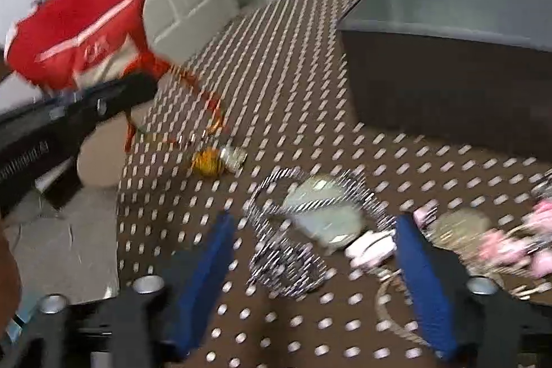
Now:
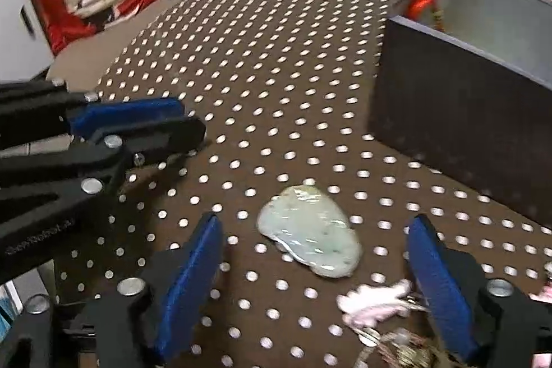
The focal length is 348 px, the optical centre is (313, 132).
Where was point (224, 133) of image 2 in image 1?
[243, 151]
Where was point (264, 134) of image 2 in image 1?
[274, 146]
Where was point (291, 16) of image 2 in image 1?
[283, 50]
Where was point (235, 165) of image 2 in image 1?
[256, 171]
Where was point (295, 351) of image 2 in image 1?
[325, 297]
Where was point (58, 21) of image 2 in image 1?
hidden
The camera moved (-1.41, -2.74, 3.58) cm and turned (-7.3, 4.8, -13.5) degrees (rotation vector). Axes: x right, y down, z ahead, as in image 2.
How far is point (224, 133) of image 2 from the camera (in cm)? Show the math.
In image 1: (243, 151)
Lens distortion: small
With the camera's turn undone = (243, 151) rotated by (7.3, -4.8, 13.5) degrees = (215, 86)
Disparity in y = 86 - 133 = -47 px
Pixels from centre = 86 - 132 = -46 px
Depth = (focal length × move down - pixels from centre × move ahead) / disparity = (348 × (-2.74) - (-46) × 3.58) / (-47) = (-953.52 - (-164.68)) / (-47) = -788.84 / (-47) = 16.8 cm
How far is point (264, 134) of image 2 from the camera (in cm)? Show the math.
In image 1: (274, 146)
Lens distortion: small
With the camera's turn undone = (274, 146) rotated by (7.3, -4.8, 13.5) degrees = (247, 89)
Disparity in y = 89 - 134 = -45 px
Pixels from centre = 89 - 132 = -43 px
Depth = (focal length × move down - pixels from centre × move ahead) / disparity = (348 × (-2.74) - (-43) × 3.58) / (-45) = (-953.52 - (-153.94)) / (-45) = -799.58 / (-45) = 17.8 cm
